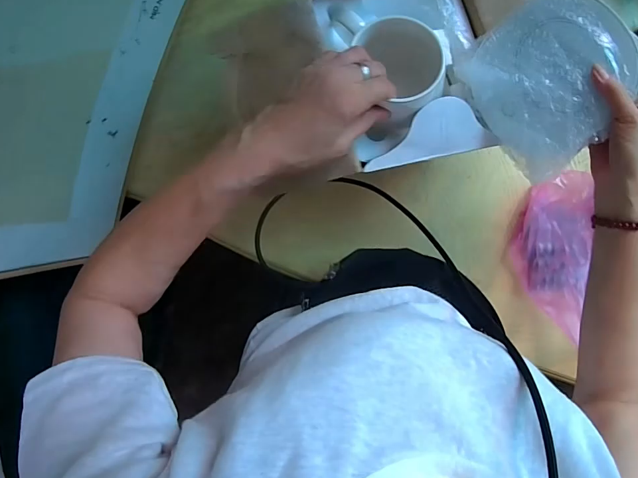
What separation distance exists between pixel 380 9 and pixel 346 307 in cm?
28.6

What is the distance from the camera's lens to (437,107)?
31.9cm

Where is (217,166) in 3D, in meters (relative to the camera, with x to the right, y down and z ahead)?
(-0.073, -0.052, 0.285)

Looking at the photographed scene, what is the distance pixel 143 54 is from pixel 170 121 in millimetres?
115

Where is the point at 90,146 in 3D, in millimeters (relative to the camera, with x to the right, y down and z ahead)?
(-324, -129, 505)

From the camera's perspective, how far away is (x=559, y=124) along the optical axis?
0.289 meters

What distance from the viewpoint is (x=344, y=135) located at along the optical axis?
0.290 meters

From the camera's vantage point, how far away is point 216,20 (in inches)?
21.21

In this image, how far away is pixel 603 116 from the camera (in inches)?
10.57

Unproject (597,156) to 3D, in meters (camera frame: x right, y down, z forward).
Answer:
(0.242, -0.070, 0.290)

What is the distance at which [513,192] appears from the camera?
52.0 cm

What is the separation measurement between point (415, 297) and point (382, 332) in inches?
4.68

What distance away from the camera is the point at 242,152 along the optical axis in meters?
0.284

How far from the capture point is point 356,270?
0.421m

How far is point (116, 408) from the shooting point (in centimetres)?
19.8

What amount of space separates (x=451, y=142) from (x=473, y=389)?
0.673ft
